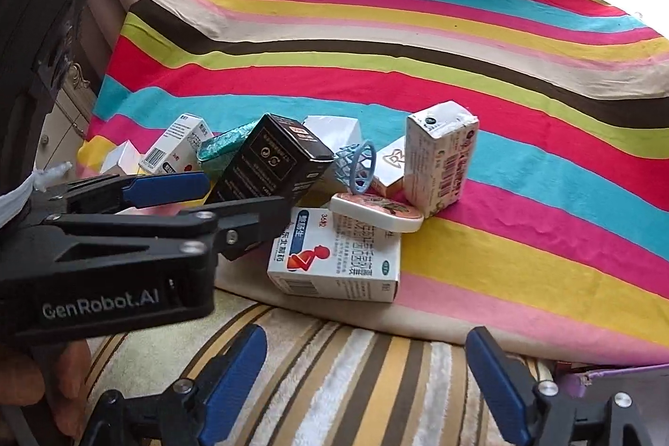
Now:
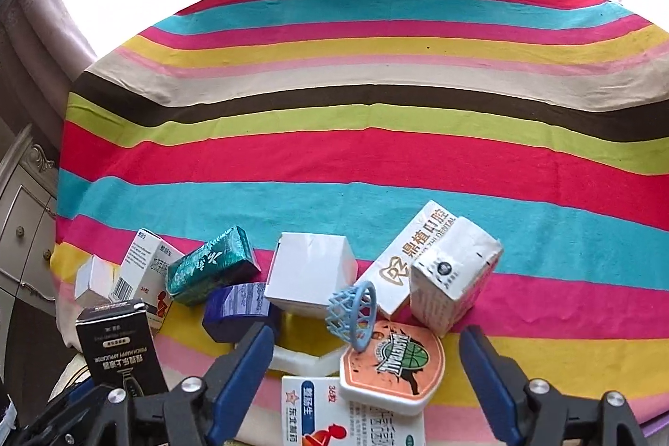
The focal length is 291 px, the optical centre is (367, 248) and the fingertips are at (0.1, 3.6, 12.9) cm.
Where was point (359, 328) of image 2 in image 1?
[358, 175]
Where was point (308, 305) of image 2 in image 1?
[318, 170]
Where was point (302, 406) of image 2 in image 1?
[295, 230]
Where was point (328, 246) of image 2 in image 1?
[343, 123]
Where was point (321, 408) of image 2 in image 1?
[312, 232]
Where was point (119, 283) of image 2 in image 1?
[152, 152]
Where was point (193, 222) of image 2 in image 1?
[228, 121]
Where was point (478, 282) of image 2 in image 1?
[456, 143]
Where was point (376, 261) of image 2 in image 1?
[381, 150]
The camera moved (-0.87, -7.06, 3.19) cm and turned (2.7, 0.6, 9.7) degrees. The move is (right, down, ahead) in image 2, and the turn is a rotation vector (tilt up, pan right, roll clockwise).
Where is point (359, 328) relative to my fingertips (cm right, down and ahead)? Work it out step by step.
Same point in image 1: (358, 175)
Lens distortion: small
With the camera's turn undone = (358, 175) rotated by (-2.7, -0.6, -9.7) degrees = (344, 192)
Parallax in y = 192 - 328 = -136 px
Pixels from centre = 192 - 248 = -56 px
Depth = (focal length * move down - pixels from centre * move ahead) / parallax = (291 * (-7.06) - (-56) * 3.19) / (-136) = (-2054.46 - (-178.64)) / (-136) = -1875.82 / (-136) = 13.8 cm
Right of the camera = (x - centre x) * depth / focal length = (359 - 367) * 13.8 / 291 = -0.4 cm
Down from the camera = (y - centre y) * depth / focal length = (328 - 248) * 13.8 / 291 = 3.8 cm
From the fingertips = (right, down, depth) - fingertips = (-0.4, 3.8, 13.8) - (0.1, 3.6, 12.9) = (-0.5, 0.2, 0.9) cm
Would closing now pinch that exact spot? maybe
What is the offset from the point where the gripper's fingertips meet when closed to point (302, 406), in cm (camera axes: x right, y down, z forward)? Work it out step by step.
Same point in image 1: (295, 230)
Lens distortion: too large to triangulate
Depth by eye: about 12.0 cm
Right of the camera: about -3.1 cm
Down from the camera: about 7.5 cm
From the fingertips = (right, down, depth) - fingertips = (-3.1, 7.5, 12.0) - (0.1, 3.6, 12.9) = (-3.2, 3.9, -0.9) cm
Would closing now pinch that exact spot? no
